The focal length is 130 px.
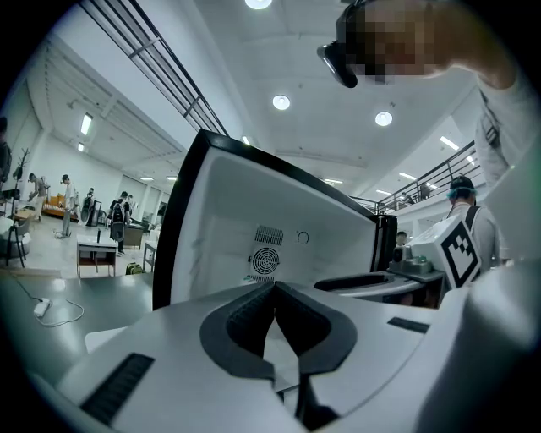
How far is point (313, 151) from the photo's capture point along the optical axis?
17.975 feet

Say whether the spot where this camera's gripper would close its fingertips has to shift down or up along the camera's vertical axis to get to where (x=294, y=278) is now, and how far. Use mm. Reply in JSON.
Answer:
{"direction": "down", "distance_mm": 137}

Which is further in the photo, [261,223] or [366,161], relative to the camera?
[366,161]

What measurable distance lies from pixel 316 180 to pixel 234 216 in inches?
8.89

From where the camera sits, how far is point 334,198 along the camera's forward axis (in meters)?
0.200

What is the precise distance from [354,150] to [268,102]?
3.964m

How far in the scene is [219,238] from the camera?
1.013ft

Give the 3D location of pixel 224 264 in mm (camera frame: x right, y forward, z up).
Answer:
(-128, 311, -115)

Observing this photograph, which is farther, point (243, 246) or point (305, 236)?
point (305, 236)

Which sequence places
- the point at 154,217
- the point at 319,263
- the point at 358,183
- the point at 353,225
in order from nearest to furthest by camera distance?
the point at 353,225
the point at 319,263
the point at 154,217
the point at 358,183

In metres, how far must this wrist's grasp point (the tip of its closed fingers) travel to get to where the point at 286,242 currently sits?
0.282

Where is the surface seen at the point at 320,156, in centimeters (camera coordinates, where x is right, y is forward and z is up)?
(229.5, 560.8, 312.2)

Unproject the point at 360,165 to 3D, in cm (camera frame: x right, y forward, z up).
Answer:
(422.5, 522.3, 267.3)

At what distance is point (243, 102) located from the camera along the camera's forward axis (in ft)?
10.031

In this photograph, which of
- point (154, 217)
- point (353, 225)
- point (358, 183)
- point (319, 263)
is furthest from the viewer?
point (358, 183)

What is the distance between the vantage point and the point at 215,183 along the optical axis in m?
0.165

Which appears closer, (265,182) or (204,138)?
(204,138)

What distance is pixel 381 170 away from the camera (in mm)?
4927

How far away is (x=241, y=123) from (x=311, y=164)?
13.459 feet

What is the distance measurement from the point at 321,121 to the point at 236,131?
10.121ft

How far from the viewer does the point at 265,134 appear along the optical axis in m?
4.782

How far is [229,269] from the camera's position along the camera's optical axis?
1.036 feet

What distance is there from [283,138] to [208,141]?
6165 mm

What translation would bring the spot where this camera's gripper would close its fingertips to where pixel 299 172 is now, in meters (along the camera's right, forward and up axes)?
(0.029, 0.063, 0.122)

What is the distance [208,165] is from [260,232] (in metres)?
0.250

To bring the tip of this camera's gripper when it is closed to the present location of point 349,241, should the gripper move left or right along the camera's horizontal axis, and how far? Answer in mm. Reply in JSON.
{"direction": "right", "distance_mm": 197}

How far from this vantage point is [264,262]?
0.345 m
